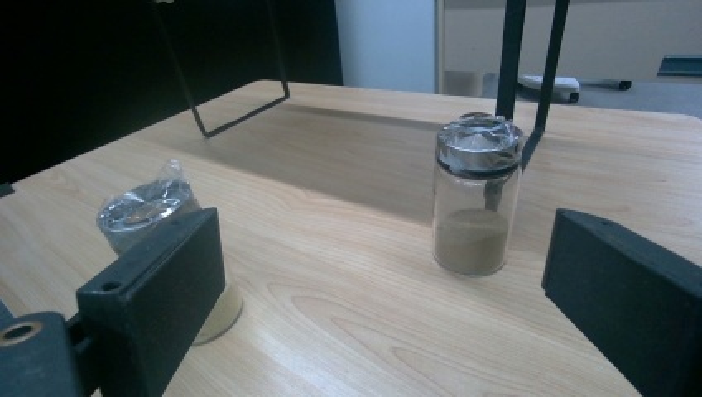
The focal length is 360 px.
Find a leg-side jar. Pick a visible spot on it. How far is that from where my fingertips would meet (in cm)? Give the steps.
Where the fingertips would meet: at (379, 220), depth ≈ 11.2 cm
Leg-side jar: at (479, 197), depth ≈ 25.9 cm
Forward = object depth - fingertip depth = 25.9 - 11.2 = 14.7 cm
Right of the fingertips ≈ 8.3 cm
Down from the fingertips ≈ -0.8 cm
Total distance = √(forward² + right² + down²) = √(14.7² + 8.3² + (-0.8)²) = 16.9 cm
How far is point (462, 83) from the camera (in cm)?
204.3
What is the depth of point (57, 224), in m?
0.488
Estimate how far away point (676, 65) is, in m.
1.231
